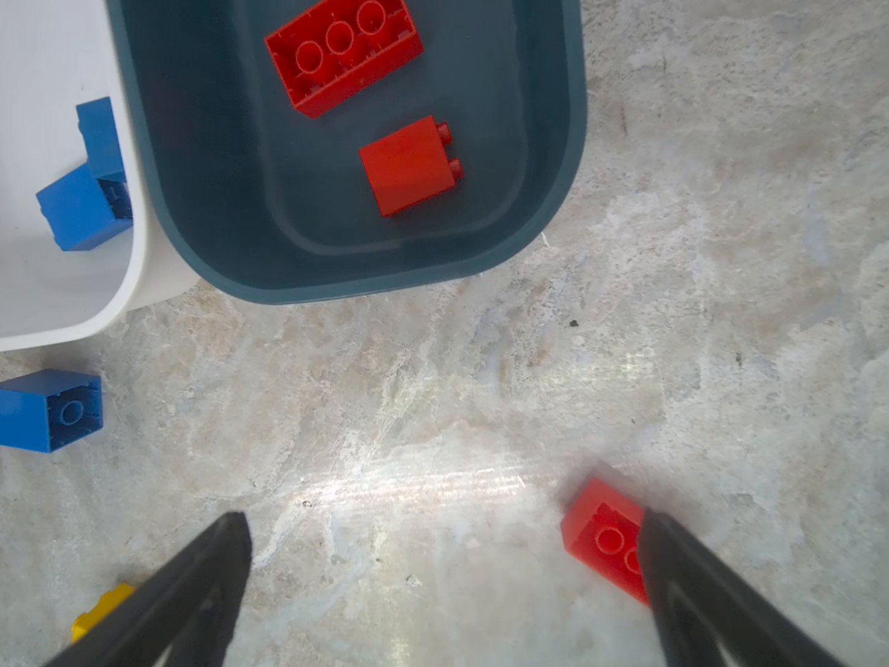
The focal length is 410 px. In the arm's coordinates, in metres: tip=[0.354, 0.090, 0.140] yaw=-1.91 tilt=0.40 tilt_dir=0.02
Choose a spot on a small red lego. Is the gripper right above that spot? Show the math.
Small red lego: at (604, 518)
Spot straight below the gripper: (475, 376)
Error right in the picture ~ 0.063 m
Error up in the picture ~ -0.057 m
Picture right, in the arm's axes = (cos(yaw), sin(yaw)) = (cos(-1.91), sin(-1.91)) = (-0.333, -0.943)
Picture up, in the arm's axes = (-sin(yaw), cos(yaw)) = (0.943, -0.333)
Move = error right * picture right + error up * picture up = 0.063 * (-0.333, -0.943) + (-0.057) * (0.943, -0.333) = (-0.075, -0.040) m
Goal = tip + move = (0.354, 0.090) + (-0.075, -0.040) = (0.279, 0.050) m
Length of the move = sqrt((-0.075)**2 + (-0.040)**2) = 0.085 m
Lined up (within 0.02 m)? 0.085 >= 0.02, so no
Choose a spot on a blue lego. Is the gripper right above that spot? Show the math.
Blue lego: at (44, 406)
Spot straight below the gripper: (475, 376)
Error right in the picture ~ -0.231 m
Error up in the picture ~ -0.015 m
Picture right, in the arm's axes = (cos(yaw), sin(yaw)) = (cos(-1.91), sin(-1.91)) = (-0.333, -0.943)
Picture up, in the arm's axes = (-sin(yaw), cos(yaw)) = (0.943, -0.333)
Move = error right * picture right + error up * picture up = -0.231 * (-0.333, -0.943) + (-0.015) * (0.943, -0.333) = (0.063, 0.223) m
Goal = tip + move = (0.354, 0.090) + (0.063, 0.223) = (0.417, 0.313) m
Length of the move = sqrt(0.063**2 + 0.223**2) = 0.232 m
Lined up (within 0.02 m)? 0.232 >= 0.02, so no
